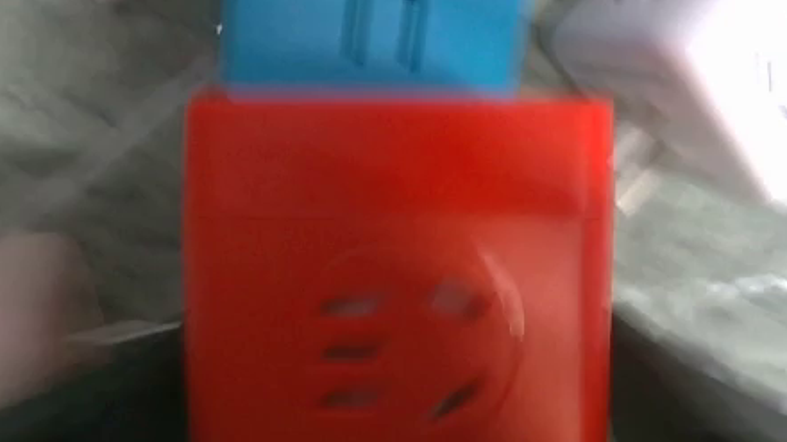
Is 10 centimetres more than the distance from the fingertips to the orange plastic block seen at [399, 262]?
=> yes
